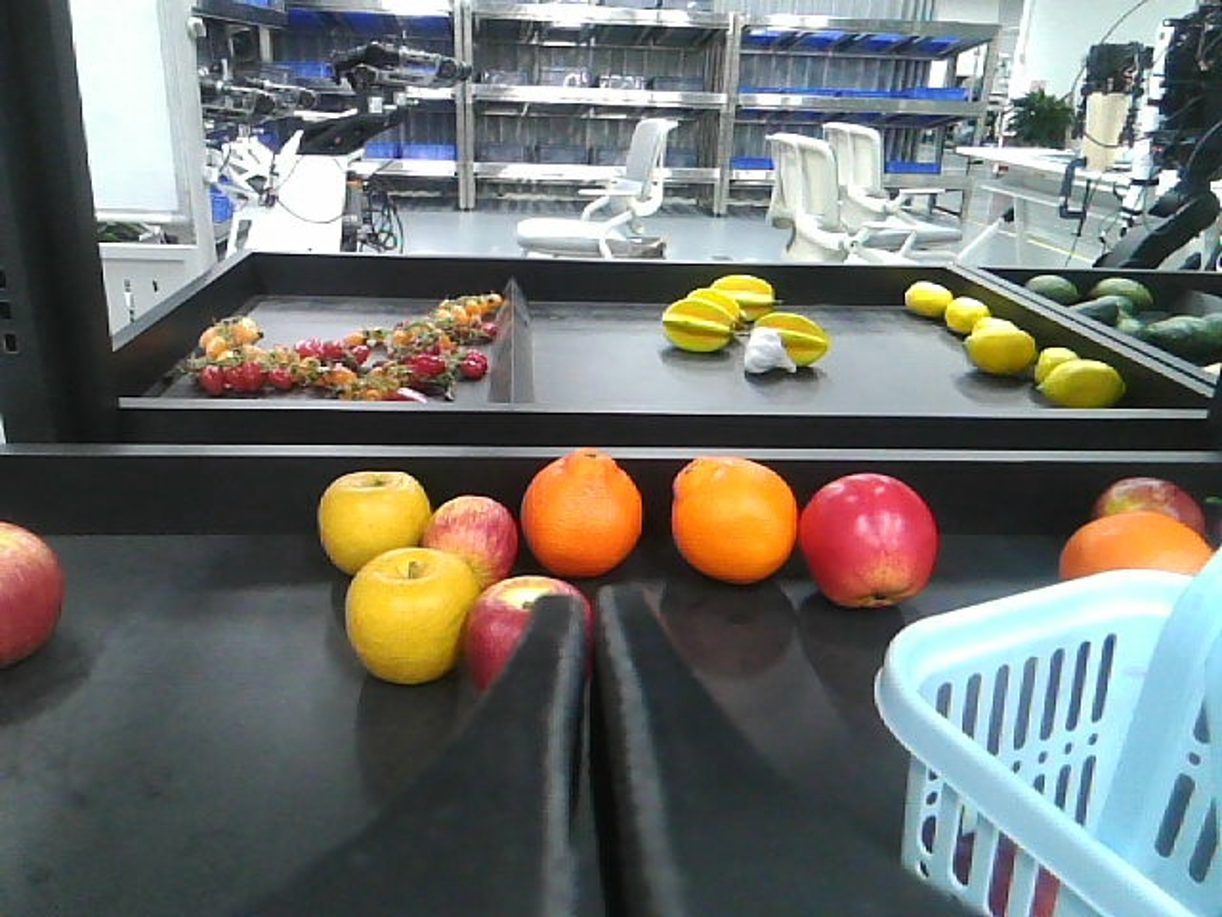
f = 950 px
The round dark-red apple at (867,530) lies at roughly 65 centimetres from the camera.
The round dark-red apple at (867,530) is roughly 9 centimetres across.
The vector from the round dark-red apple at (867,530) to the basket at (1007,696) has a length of 25 centimetres.
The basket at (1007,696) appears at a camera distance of 40 centimetres.
